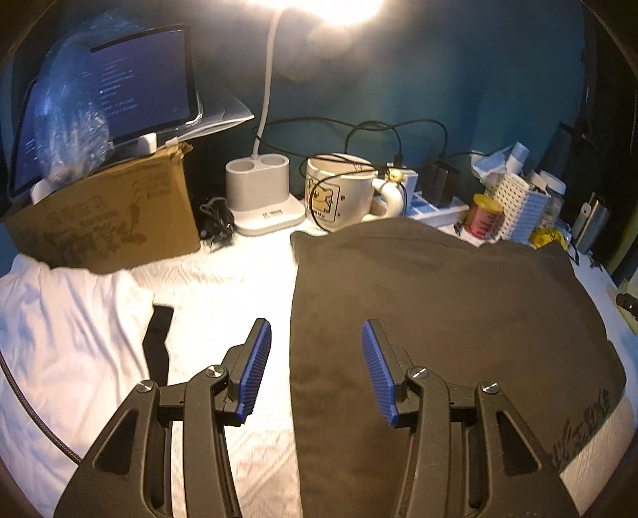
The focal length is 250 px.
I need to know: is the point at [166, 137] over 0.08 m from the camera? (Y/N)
Y.

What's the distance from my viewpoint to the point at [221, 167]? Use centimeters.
Approximately 31.6 cm.

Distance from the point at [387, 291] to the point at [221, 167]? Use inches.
Approximately 10.9 in.

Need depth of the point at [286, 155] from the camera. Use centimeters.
Approximately 33.8 cm.

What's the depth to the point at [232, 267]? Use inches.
Approximately 10.2 in.

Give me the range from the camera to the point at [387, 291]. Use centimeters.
Approximately 24.4 cm.

